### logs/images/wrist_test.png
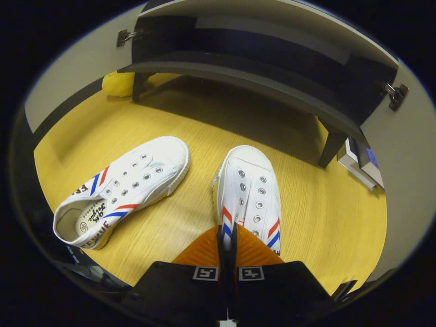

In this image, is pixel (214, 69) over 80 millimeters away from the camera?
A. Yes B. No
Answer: A
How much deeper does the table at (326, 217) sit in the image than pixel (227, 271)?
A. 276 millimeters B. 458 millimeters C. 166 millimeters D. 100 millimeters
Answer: D
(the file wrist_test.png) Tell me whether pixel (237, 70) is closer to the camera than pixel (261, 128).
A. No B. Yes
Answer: B
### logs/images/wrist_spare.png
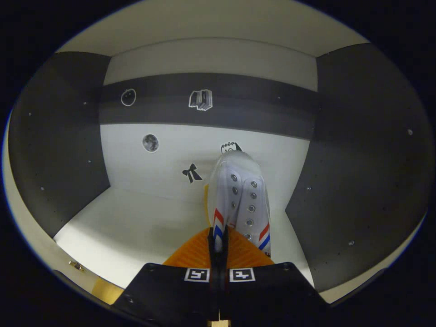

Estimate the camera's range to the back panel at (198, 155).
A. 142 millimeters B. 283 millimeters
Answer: B
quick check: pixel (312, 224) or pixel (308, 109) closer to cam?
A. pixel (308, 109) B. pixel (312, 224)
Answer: B
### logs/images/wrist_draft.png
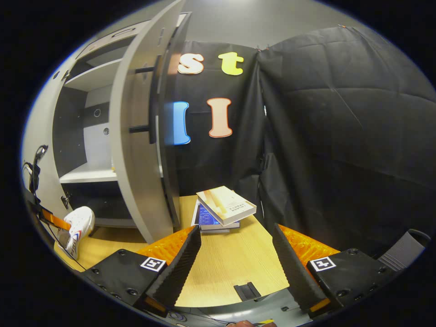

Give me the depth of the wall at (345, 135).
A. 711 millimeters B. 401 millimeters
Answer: B
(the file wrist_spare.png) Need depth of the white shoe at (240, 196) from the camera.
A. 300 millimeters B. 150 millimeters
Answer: B
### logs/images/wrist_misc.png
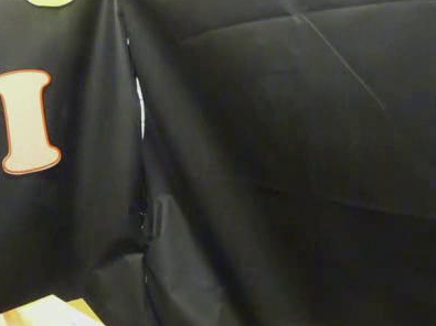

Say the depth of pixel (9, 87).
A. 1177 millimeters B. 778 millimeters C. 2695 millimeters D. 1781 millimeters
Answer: B
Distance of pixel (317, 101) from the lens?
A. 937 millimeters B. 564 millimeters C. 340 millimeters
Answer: B
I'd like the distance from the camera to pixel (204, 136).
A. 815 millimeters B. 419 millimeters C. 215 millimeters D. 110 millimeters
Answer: A
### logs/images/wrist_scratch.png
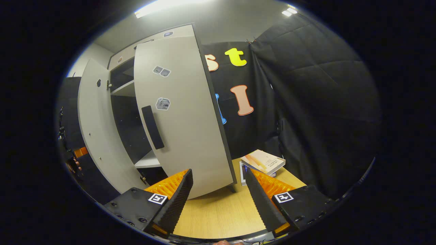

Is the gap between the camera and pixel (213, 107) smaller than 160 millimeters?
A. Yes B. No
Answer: B
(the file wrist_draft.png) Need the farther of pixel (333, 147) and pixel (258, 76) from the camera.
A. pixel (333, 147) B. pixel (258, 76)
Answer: B
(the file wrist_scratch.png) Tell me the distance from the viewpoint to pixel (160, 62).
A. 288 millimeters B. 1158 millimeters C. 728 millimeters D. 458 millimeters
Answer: A
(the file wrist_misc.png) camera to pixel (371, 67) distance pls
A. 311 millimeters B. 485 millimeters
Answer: B
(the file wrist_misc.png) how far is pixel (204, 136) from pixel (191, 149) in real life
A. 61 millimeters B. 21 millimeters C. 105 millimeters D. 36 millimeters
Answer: A
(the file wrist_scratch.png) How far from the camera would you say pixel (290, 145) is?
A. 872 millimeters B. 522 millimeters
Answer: A
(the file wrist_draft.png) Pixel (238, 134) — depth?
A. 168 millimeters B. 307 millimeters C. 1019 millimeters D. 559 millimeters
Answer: C
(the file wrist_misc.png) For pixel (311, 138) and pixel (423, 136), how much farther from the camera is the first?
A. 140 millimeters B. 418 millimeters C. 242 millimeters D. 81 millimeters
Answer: A
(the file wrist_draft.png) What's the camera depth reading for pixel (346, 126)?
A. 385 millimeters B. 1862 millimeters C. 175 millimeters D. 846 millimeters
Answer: A
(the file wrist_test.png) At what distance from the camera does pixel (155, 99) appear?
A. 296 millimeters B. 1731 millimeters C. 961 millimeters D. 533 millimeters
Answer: A
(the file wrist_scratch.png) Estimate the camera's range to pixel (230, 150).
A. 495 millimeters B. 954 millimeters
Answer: B
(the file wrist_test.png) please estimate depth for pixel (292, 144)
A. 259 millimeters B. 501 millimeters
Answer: A
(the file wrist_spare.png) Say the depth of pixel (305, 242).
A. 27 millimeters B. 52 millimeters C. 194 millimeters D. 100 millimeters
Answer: C
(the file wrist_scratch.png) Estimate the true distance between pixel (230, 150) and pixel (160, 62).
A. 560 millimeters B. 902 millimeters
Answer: B
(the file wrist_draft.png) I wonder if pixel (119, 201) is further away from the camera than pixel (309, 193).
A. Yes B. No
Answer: B
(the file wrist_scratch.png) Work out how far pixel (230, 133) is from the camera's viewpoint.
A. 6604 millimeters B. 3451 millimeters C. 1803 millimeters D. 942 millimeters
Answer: D
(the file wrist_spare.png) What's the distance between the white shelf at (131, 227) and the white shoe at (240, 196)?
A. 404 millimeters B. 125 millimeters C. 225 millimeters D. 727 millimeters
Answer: C
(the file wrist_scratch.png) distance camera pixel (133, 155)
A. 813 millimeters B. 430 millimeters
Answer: B
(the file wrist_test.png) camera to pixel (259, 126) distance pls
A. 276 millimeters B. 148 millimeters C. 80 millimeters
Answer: A
